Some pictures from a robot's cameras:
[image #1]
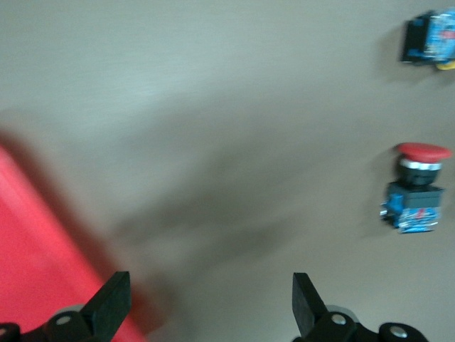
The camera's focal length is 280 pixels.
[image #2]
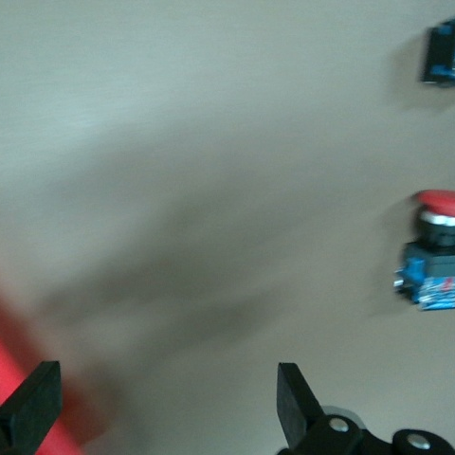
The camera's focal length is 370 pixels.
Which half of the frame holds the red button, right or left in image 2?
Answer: right
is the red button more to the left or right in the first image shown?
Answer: right
